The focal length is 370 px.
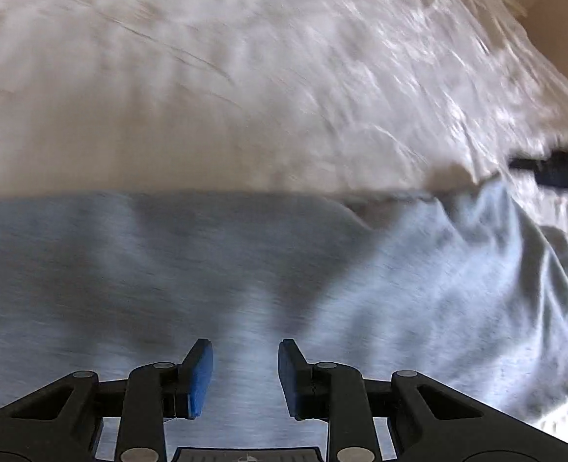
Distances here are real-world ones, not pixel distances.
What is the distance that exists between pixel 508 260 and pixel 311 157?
197 mm

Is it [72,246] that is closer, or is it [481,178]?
[72,246]

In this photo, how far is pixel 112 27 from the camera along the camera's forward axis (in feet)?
0.73

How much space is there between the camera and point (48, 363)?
0.459 feet

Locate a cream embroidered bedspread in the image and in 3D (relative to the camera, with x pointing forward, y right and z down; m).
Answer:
[200, 60], at (0.239, -0.057, -0.125)

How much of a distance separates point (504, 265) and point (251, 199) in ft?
0.74

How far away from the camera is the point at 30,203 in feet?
0.53

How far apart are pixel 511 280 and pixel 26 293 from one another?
0.35 m

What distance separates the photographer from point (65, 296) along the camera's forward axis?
154mm

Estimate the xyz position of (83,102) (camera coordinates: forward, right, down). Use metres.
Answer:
(0.193, -0.122, -0.084)

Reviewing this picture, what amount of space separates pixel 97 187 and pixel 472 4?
83.6cm

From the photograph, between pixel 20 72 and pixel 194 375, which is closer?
pixel 194 375

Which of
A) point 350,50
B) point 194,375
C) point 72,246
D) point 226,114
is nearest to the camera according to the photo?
point 194,375

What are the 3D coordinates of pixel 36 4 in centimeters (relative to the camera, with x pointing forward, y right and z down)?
(20.6, -19.7, -19.8)

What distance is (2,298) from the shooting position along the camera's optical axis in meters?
0.14

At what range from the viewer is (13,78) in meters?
0.18

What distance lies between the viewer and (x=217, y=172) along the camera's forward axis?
0.21m

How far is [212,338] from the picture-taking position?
0.568 feet
